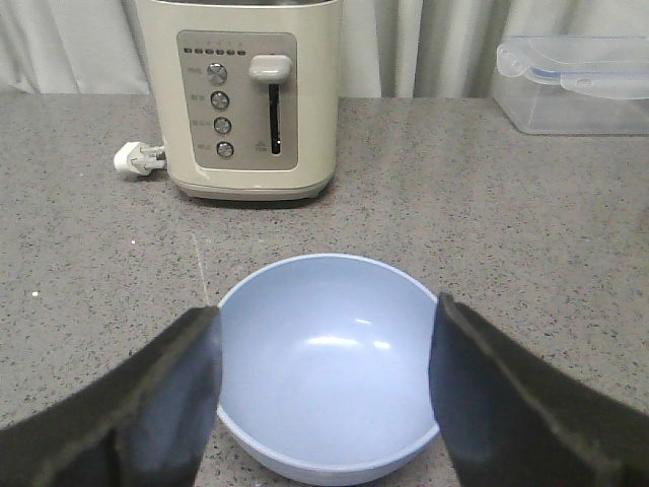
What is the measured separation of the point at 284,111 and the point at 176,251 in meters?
0.139

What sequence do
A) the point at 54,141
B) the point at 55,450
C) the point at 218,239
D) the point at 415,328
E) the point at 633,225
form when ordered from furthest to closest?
the point at 54,141
the point at 633,225
the point at 218,239
the point at 415,328
the point at 55,450

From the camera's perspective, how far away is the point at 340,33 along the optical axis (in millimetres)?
378

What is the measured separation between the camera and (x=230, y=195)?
0.425 metres

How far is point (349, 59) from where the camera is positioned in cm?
61.8

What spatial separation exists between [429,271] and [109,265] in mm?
245

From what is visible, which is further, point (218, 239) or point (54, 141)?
point (54, 141)

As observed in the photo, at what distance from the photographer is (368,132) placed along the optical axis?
567 mm

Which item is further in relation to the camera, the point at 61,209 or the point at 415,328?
the point at 61,209

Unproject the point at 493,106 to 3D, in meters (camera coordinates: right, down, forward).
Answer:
(0.212, -0.145, 0.632)

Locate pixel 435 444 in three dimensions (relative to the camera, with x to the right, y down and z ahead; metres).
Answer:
(0.061, 0.124, 0.277)

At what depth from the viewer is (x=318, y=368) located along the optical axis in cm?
30.7

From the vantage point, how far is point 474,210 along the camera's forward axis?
0.449 m

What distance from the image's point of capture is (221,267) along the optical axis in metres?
0.381

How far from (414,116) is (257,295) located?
379 millimetres

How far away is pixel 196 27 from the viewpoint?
0.343m

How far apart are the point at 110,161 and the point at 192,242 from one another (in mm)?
167

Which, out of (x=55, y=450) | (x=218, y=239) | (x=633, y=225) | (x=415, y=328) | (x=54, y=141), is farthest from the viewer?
(x=54, y=141)

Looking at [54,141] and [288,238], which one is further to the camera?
[54,141]

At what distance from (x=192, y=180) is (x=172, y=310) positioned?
121mm

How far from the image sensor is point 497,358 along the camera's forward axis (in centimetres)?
8.5

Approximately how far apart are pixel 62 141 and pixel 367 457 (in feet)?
1.497

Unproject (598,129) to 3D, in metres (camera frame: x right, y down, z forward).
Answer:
(0.306, -0.103, 0.562)
